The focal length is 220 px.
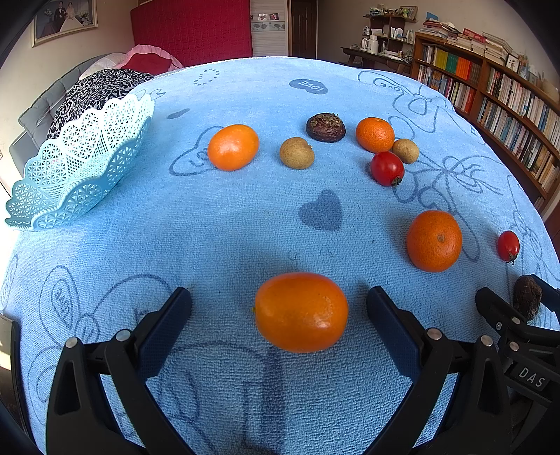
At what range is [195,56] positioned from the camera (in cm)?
220.5

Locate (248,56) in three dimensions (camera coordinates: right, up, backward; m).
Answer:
(-0.443, 2.580, -2.424)

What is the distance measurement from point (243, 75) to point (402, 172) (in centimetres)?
35.2

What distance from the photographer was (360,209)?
14.5 cm

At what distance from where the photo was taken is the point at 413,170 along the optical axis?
17.4 centimetres

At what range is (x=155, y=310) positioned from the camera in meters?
0.102

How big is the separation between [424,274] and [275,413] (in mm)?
118

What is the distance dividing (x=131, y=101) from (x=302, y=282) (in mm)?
285

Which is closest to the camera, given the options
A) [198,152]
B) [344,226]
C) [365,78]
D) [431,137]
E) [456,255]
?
[456,255]

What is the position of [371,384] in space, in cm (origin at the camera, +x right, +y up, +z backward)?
(4.6, -7.6, -7.8)

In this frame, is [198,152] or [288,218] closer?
[288,218]

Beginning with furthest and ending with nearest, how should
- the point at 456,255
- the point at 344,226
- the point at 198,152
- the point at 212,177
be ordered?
the point at 198,152 → the point at 212,177 → the point at 344,226 → the point at 456,255

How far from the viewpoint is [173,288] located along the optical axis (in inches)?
4.37

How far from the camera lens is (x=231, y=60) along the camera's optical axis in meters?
0.359

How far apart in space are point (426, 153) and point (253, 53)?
3521 mm

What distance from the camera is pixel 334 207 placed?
14.6 cm

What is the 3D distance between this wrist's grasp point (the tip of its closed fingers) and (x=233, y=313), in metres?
0.036

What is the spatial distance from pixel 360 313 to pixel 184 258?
106 millimetres

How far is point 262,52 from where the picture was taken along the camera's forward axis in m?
2.518

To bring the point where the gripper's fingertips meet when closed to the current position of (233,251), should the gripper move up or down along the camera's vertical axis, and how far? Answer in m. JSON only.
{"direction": "up", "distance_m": 0.022}

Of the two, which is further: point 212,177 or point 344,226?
point 212,177

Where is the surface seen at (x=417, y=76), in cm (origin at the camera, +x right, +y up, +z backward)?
(130.4, 143.3, -131.2)

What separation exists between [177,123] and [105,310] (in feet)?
0.749

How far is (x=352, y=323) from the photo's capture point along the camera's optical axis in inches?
3.90

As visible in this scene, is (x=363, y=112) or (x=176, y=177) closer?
(x=176, y=177)

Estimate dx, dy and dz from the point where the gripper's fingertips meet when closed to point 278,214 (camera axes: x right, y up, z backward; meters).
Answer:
(0.000, 0.045, -0.012)

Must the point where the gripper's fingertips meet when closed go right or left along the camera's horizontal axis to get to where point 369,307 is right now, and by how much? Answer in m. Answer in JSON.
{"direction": "right", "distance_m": 0.048}
